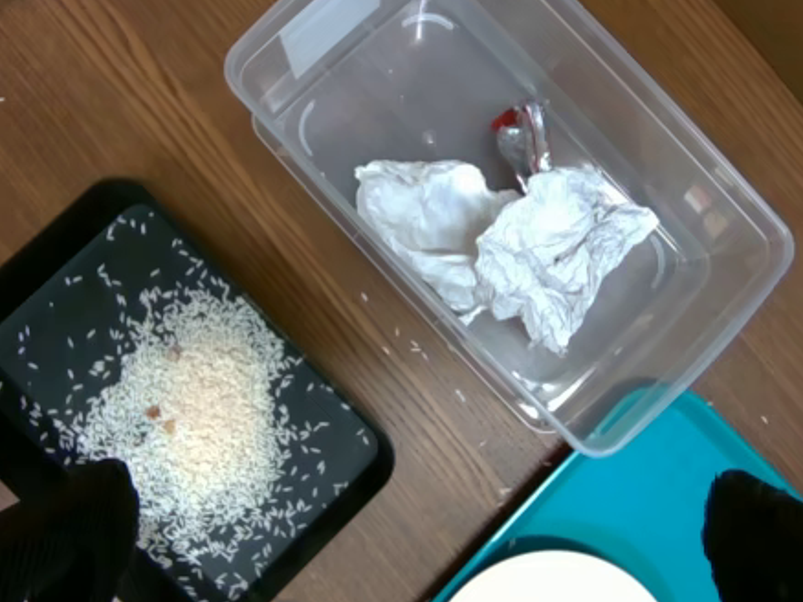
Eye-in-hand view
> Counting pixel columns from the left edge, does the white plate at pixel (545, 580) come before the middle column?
no
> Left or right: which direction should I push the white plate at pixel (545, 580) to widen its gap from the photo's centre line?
right
